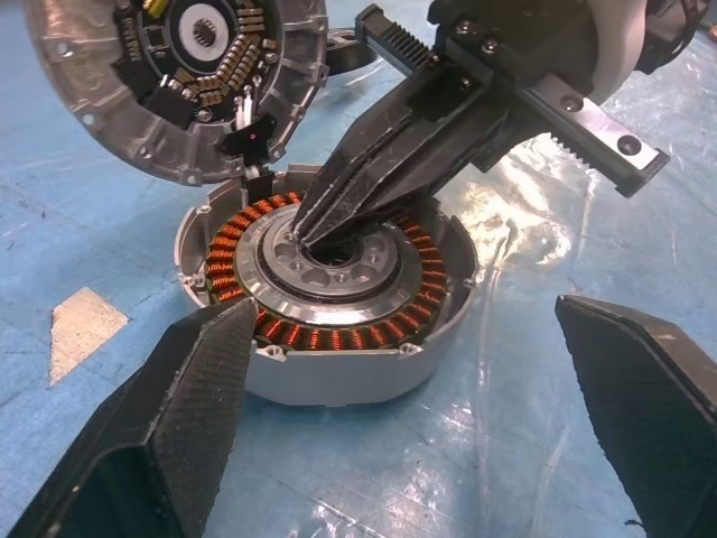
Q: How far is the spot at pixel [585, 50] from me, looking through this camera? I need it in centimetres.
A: It's 12.9 cm away.
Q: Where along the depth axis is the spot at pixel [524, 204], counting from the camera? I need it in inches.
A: Depth: 9.0 in.
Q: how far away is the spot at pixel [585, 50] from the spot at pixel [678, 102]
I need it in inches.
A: They're about 12.2 in apart.
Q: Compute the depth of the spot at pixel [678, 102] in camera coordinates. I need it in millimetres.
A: 359 mm from the camera.
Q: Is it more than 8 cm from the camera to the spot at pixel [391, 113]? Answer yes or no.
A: yes
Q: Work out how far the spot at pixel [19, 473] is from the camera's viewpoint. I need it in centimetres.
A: Depth: 11.4 cm.
